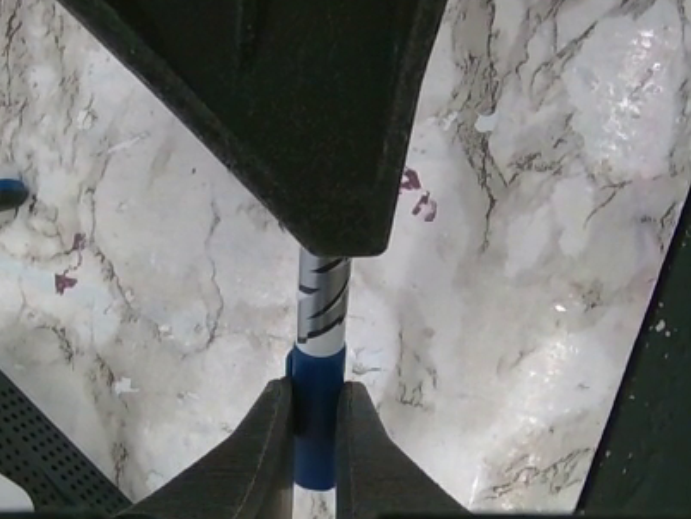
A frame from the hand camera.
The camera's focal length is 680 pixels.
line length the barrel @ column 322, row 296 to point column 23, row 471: 6.3 in
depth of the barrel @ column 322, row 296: 5.0 in
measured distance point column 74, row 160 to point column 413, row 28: 8.0 in
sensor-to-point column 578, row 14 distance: 9.2 in
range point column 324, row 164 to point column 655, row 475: 8.1 in
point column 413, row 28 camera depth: 3.4 in
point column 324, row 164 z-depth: 3.6 in
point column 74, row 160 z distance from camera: 10.1 in
